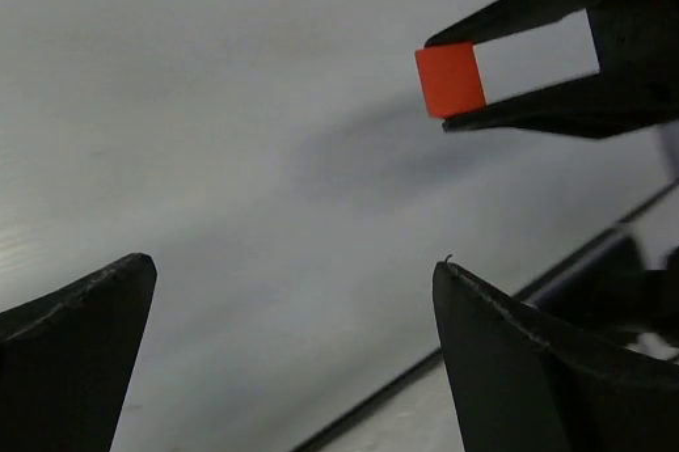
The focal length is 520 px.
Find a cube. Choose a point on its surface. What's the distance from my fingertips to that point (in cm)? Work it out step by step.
Where the fingertips would meet: at (289, 269), depth ≈ 14.9 cm
Cube: at (450, 80), depth ≈ 21.2 cm
Ahead = object depth - fingertip depth = 21.2 - 14.9 = 6.3 cm
Right of the fingertips ≈ 6.4 cm
Down from the fingertips ≈ -7.1 cm
Straight-line distance = √(ahead² + right² + down²) = √(6.3² + 6.4² + (-7.1)²) = 11.4 cm
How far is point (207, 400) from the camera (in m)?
0.34
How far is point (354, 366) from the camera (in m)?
0.40
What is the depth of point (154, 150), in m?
0.34
